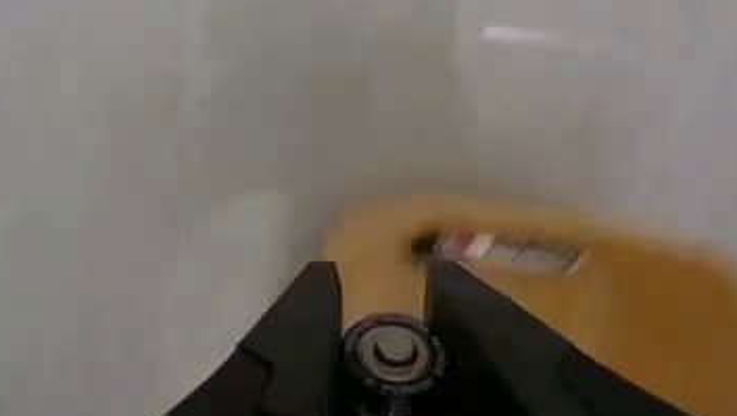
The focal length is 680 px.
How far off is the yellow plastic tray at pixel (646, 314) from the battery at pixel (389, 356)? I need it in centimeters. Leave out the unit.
15.2

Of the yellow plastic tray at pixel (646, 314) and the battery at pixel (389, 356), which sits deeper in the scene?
yellow plastic tray

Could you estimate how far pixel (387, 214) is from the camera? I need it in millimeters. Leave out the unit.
205

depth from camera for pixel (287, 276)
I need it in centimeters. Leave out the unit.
20.6

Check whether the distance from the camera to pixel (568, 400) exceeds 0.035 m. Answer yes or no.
yes

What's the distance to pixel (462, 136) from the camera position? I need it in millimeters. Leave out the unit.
203

